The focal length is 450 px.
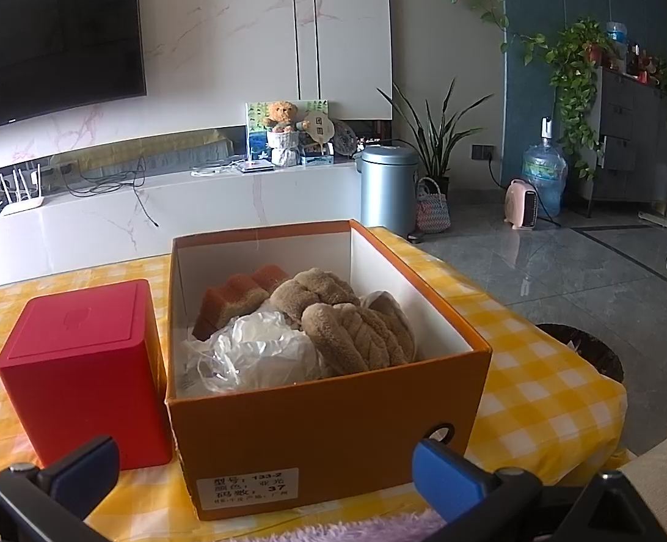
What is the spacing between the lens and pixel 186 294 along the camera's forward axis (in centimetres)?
50.9

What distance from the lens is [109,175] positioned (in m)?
1.883

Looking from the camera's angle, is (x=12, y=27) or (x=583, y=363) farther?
(x=12, y=27)

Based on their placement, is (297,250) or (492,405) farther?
(297,250)

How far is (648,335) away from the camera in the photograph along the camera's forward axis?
130.5 centimetres

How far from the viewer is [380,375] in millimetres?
260

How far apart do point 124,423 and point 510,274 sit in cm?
164.2

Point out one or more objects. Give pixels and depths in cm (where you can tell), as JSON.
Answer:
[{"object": "plush", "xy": [349, 318], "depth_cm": 31.5}, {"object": "purple fleece", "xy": [275, 538]}, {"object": "orange box", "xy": [324, 428], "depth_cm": 26.4}, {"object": "red box", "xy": [86, 373], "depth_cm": 27.5}]

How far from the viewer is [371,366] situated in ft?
1.015

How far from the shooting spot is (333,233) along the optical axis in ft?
1.768

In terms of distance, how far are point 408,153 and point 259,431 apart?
1746mm

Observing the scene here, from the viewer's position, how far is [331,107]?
83.52 inches

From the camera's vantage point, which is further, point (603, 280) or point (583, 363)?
point (603, 280)

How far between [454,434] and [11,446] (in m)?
0.384

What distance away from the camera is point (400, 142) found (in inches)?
90.02

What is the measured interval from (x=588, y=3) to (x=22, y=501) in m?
3.436

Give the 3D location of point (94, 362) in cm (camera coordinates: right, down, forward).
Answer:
(-16.0, 5.9, 27.4)

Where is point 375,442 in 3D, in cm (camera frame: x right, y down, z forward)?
(2.9, 11.0, 28.3)
